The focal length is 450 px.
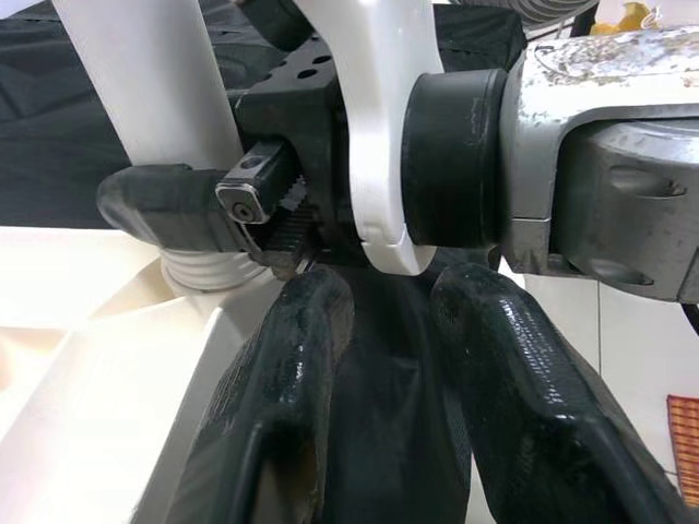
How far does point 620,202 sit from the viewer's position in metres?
0.082

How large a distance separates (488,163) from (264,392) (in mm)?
63

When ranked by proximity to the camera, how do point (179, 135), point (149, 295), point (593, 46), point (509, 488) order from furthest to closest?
point (149, 295) → point (179, 135) → point (593, 46) → point (509, 488)

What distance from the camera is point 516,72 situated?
89 millimetres

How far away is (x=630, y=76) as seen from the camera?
78mm

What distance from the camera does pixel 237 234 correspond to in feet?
0.383

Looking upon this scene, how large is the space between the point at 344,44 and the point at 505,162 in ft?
0.127

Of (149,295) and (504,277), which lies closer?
(504,277)

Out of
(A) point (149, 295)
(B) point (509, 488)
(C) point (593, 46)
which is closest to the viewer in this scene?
(B) point (509, 488)

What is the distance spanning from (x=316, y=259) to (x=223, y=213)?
2.7 centimetres

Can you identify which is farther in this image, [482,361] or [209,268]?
[209,268]

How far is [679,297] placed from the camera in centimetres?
8.6

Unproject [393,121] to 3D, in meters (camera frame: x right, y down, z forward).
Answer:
(0.008, -0.029, 0.093)

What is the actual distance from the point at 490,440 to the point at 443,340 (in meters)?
0.027

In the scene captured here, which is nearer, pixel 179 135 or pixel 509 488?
pixel 509 488

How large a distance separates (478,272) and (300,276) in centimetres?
3.6

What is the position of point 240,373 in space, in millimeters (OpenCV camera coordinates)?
(-17, 17, 65)

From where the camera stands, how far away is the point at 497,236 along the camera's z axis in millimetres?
101

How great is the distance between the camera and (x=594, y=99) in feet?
0.258

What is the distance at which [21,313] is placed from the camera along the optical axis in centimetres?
17.1

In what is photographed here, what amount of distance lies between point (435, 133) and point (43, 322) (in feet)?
0.517

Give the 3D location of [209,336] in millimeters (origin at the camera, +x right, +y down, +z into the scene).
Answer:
(-49, 26, 151)

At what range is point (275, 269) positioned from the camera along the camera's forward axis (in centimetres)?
12.1
